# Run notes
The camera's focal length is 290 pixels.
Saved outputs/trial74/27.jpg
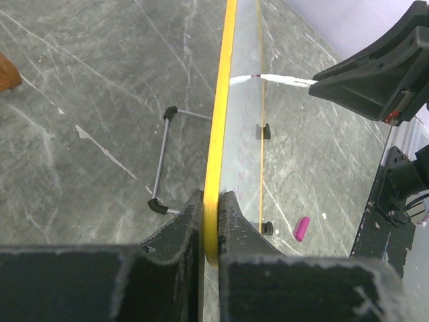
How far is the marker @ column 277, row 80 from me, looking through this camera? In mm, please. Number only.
337
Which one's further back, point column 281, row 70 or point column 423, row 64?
point column 281, row 70
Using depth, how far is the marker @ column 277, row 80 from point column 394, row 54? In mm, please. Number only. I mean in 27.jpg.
124
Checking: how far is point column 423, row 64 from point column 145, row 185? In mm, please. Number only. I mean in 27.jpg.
313
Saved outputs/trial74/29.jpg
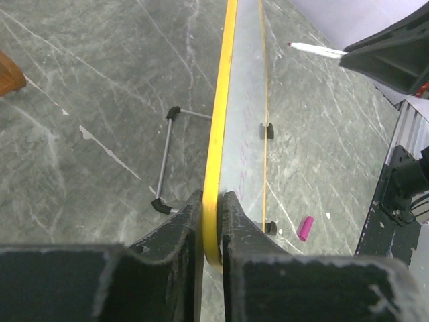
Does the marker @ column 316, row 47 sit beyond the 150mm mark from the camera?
yes
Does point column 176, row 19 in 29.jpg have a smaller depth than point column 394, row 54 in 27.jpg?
no
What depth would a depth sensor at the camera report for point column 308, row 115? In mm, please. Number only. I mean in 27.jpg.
563
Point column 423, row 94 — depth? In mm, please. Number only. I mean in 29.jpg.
286
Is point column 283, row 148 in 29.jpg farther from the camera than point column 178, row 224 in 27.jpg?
yes
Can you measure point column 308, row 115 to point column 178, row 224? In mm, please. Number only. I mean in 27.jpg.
517
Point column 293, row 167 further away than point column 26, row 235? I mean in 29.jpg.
yes
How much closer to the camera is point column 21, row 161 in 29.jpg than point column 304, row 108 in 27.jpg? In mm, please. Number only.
250
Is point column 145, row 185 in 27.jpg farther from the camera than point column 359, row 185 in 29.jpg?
no
